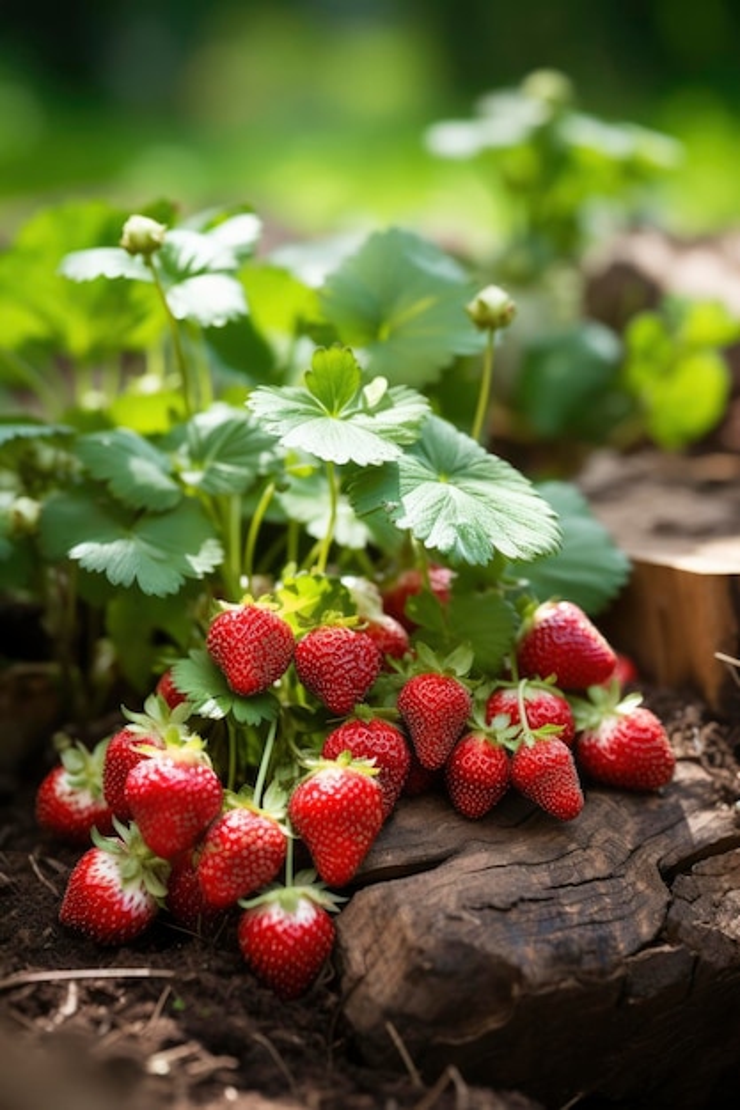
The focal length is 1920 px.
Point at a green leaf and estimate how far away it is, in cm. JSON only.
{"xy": [458, 499], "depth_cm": 59.3}
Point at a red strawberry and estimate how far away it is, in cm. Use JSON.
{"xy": [338, 816], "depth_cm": 56.0}
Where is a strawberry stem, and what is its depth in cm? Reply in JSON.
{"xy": [265, 763], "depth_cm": 58.1}
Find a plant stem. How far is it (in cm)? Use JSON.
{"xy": [176, 343], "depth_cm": 64.8}
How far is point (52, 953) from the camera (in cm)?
58.2
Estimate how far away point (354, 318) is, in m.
0.68
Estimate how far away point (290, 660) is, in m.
0.59
